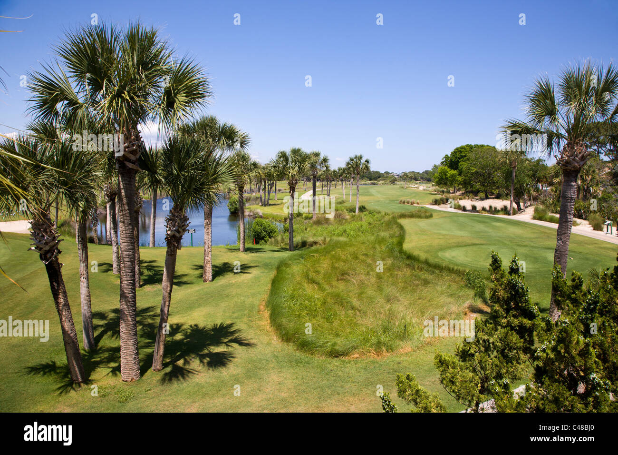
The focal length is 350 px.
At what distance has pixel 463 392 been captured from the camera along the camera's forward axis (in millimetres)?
5254

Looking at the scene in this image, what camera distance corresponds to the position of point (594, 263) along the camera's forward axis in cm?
1869

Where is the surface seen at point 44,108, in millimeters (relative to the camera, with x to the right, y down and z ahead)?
(-7528, -3375, 9867)

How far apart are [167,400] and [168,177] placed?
616 cm

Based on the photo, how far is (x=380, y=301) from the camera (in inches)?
624

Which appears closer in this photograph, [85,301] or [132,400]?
[132,400]

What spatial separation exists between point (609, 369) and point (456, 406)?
3.82 meters

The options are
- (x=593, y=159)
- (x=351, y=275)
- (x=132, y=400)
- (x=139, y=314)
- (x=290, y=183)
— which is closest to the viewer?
(x=132, y=400)

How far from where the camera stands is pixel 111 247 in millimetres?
27156

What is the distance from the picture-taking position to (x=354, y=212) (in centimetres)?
5925

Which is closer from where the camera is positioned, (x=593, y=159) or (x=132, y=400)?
(x=132, y=400)

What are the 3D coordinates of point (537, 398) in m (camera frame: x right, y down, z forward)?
(3.17, 2.37, 4.81)

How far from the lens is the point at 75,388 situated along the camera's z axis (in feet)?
31.4

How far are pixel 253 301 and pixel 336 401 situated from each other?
363 inches

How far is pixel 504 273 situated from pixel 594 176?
151ft

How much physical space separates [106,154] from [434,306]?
13.8 metres

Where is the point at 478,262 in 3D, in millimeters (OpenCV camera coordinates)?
(10361, 2130, 21141)

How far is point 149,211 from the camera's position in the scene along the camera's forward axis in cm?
7419

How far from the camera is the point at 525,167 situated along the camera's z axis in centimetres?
5634

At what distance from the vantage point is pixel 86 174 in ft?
32.0

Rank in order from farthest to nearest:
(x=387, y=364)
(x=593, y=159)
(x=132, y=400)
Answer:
(x=593, y=159) > (x=387, y=364) > (x=132, y=400)

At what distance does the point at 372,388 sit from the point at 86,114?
11038 mm

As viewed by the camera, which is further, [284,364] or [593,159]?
[593,159]
